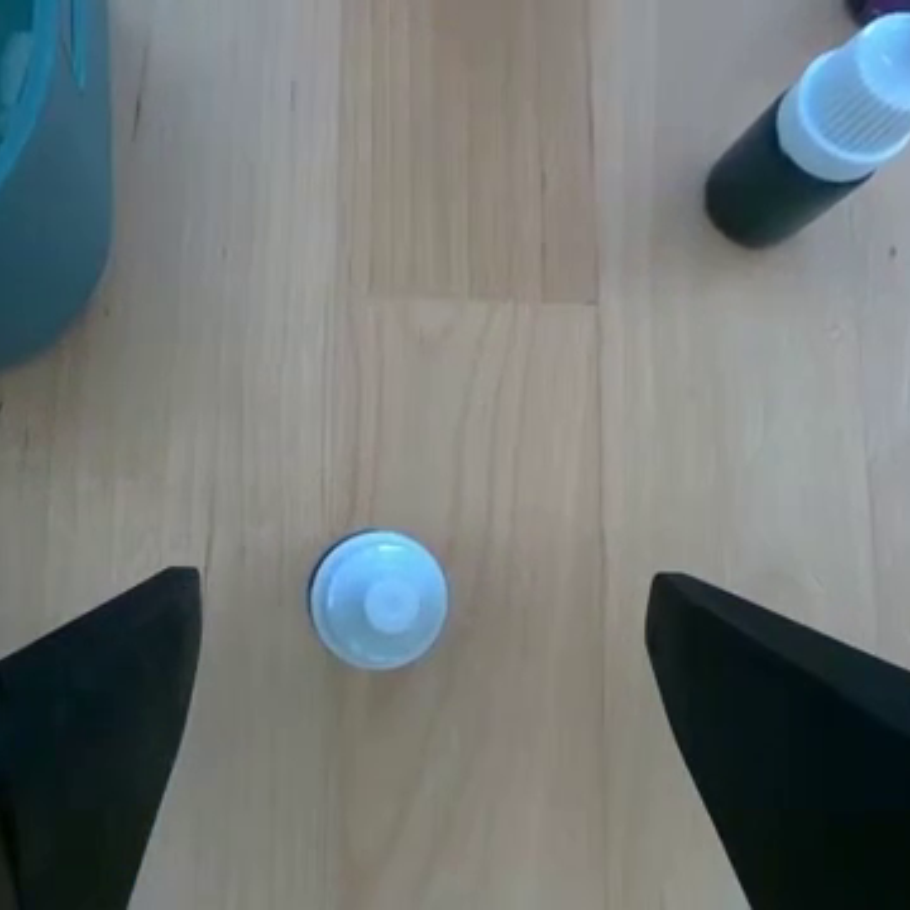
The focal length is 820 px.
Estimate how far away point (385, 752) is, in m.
0.13
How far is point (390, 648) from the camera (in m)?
0.10
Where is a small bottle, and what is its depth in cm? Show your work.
Position in the image: (835, 127)
Opposite edges: (804, 75), (888, 159)
Size in the image = sqrt((888 - 804)^2 + (159 - 75)^2) = 119 px
Real size ≈ 1.7 cm
Distance from the camera = focal length * real size / size in the image = 820 * 1.7 / 119 = 11.7 cm
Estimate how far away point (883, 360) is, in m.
0.14
